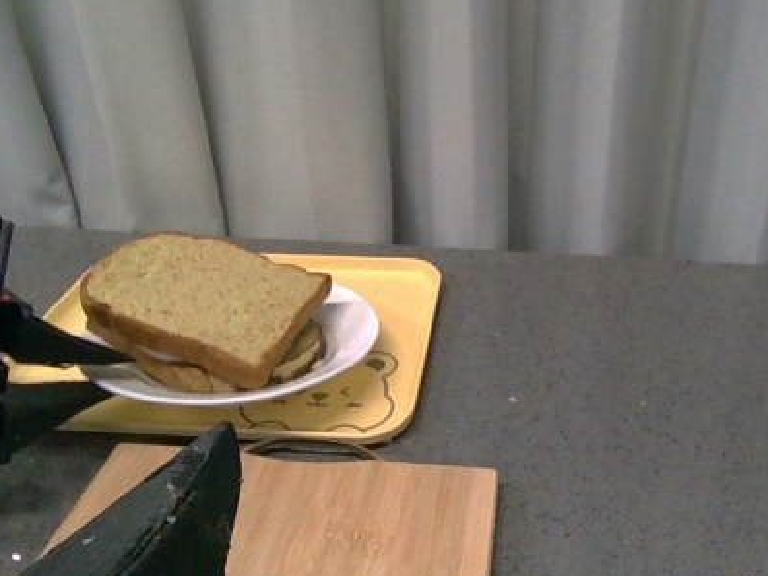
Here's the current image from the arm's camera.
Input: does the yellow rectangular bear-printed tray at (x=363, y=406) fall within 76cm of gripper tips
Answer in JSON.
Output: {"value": true}
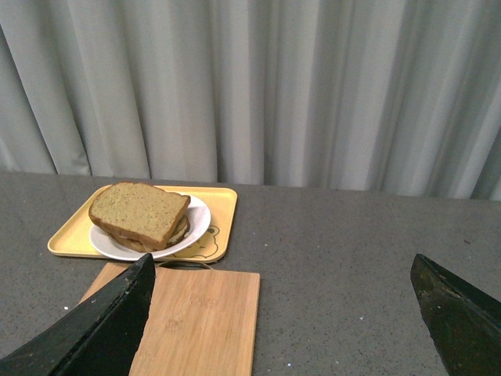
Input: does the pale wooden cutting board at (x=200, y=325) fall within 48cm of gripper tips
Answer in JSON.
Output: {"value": true}
